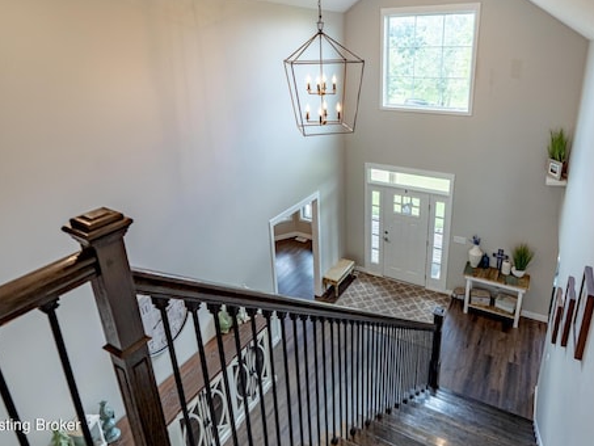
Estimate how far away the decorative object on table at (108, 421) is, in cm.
312.3
